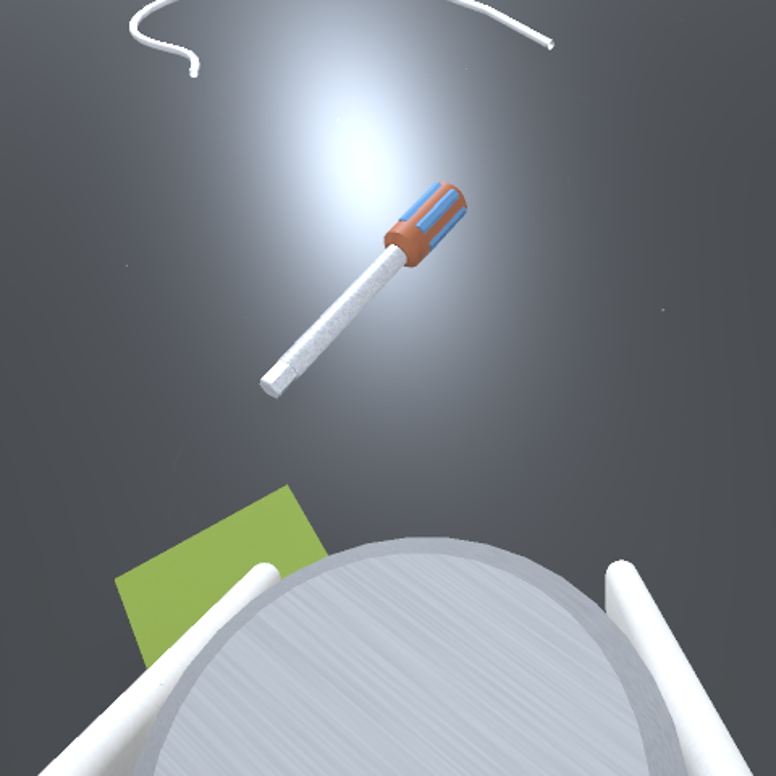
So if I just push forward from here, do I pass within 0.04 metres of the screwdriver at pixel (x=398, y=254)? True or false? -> False.
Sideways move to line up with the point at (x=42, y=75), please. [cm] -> Left 23.9 centimetres.
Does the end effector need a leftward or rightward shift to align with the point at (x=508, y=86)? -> Right.
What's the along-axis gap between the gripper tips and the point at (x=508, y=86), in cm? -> 24.7 centimetres.
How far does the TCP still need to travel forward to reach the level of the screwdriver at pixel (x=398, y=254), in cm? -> 14.8 centimetres.
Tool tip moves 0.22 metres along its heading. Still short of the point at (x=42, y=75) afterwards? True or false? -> True.
